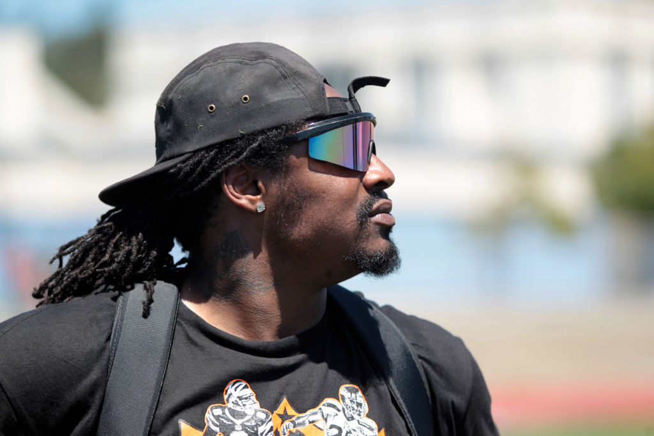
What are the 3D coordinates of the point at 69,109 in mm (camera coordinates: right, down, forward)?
(-11766, -4955, 37875)

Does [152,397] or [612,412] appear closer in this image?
[152,397]

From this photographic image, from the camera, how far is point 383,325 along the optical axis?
2676mm

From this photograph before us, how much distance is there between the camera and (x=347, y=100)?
2.70 m

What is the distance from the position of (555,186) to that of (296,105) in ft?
115

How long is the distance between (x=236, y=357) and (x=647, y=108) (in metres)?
43.4

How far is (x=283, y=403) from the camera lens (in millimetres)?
2387

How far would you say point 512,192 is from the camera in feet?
109

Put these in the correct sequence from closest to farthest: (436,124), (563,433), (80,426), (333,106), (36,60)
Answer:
(80,426) < (333,106) < (563,433) < (36,60) < (436,124)

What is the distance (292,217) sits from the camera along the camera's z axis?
102 inches

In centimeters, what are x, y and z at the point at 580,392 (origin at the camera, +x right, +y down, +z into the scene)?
(341, 235, 1112)

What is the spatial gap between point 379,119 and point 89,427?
1528 inches

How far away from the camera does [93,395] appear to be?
223 cm

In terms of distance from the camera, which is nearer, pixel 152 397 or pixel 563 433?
pixel 152 397

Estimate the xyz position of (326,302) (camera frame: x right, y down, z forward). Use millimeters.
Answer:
(-3, 284, 2773)

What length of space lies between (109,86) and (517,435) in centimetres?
5272

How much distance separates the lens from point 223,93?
8.31ft

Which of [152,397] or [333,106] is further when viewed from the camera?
[333,106]

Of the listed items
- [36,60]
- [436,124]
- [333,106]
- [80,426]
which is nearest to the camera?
[80,426]

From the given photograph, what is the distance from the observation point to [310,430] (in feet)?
7.80

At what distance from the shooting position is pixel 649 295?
2409cm

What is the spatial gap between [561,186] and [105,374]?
36096 mm

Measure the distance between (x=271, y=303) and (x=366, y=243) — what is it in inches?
14.1
